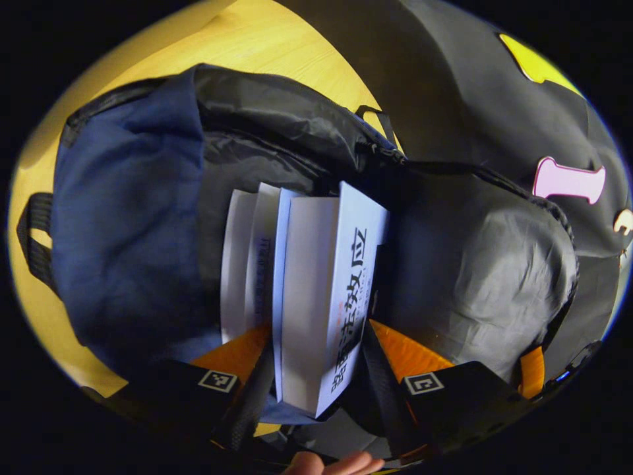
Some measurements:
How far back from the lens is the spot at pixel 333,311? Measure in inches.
~3.4 inches
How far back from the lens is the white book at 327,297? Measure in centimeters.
~8.3 centimeters
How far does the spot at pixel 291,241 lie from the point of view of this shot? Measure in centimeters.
~9.0 centimeters
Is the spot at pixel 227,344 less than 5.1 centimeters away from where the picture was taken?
nope
